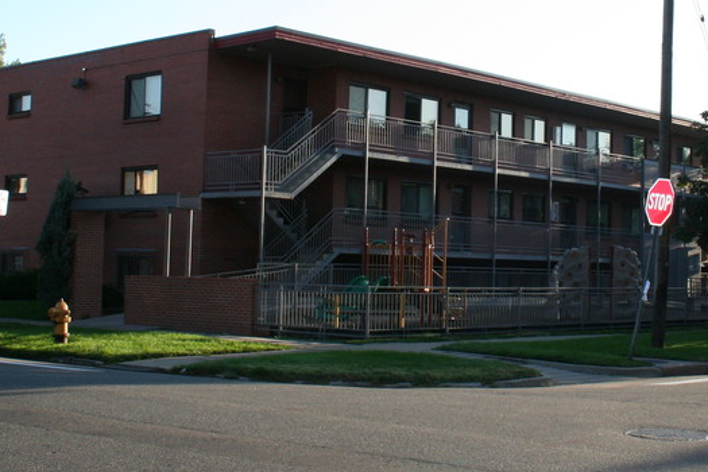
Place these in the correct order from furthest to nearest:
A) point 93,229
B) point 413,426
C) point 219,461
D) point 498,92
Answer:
point 498,92 > point 93,229 > point 413,426 > point 219,461

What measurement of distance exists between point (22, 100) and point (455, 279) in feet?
53.2

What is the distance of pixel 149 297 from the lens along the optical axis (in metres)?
26.7

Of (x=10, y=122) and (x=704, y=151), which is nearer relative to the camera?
(x=704, y=151)

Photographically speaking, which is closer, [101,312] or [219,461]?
[219,461]

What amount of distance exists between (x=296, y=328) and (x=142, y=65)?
13.7 m

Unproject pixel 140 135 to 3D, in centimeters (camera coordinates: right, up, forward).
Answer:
(-632, 302, 3480)

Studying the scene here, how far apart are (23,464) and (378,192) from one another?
27.6 metres

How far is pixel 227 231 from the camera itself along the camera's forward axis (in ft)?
109

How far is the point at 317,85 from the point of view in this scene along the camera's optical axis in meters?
34.8

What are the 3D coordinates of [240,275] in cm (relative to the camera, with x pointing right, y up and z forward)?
(-299, -105, 3107)

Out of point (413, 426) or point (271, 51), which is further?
point (271, 51)

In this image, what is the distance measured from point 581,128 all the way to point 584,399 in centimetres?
3156

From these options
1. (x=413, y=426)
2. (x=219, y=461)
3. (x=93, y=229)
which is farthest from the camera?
(x=93, y=229)

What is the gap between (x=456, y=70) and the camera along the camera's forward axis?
116 feet

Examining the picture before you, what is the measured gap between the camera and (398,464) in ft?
27.8

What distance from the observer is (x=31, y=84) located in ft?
130

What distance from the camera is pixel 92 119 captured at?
36856 mm

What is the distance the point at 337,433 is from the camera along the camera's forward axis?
32.8ft

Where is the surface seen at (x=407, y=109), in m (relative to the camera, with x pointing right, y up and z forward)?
(1.73, 4.04, 36.52)

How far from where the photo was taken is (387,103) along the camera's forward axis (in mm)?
35638

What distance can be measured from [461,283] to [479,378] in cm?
1965

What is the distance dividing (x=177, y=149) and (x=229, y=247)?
322cm
